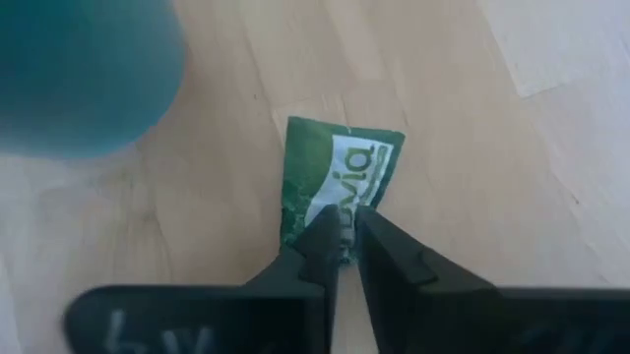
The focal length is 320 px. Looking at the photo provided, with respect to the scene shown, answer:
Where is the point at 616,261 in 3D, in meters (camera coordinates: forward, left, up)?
(0.104, -0.100, -0.028)

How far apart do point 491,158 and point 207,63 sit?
97mm

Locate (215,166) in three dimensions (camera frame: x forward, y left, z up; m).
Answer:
(0.093, 0.029, 0.003)

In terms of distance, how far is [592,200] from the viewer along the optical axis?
0.106 metres

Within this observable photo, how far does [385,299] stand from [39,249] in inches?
3.81

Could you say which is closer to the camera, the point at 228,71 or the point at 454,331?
the point at 454,331

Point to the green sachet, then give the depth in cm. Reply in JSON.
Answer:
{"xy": [335, 182], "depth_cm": 9.4}

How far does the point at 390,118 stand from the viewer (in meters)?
0.103

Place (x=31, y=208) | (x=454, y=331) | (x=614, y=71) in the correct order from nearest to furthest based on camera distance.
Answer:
(x=454, y=331), (x=31, y=208), (x=614, y=71)

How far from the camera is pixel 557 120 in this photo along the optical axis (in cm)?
10.9

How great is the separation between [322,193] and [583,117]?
9.6cm

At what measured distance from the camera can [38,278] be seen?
0.089m

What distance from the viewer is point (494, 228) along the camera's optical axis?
100mm

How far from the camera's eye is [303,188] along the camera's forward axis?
0.308ft

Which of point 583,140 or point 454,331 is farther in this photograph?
point 583,140

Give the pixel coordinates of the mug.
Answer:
[84,69]

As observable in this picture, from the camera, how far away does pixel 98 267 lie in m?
0.091

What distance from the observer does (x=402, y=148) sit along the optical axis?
9.8cm
